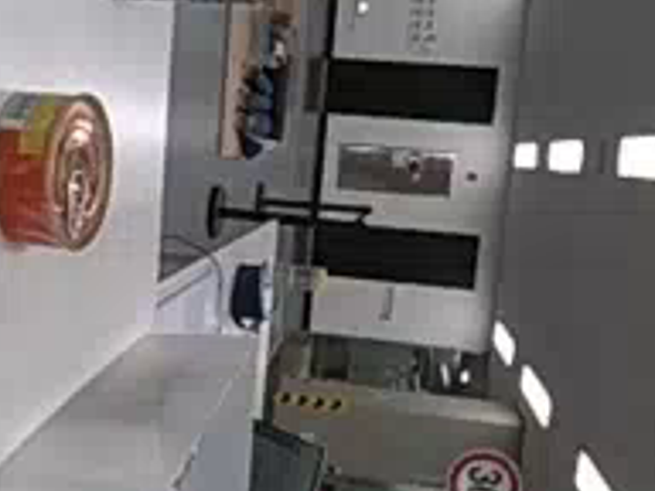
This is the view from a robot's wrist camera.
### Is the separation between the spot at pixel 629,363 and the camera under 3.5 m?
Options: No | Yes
No

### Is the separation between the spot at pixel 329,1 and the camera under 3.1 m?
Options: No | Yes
No

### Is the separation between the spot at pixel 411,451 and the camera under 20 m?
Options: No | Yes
Yes

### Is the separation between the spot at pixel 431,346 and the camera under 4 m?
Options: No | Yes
No

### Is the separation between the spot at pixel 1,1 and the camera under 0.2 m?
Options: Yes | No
No

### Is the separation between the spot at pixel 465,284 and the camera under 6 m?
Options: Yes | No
No

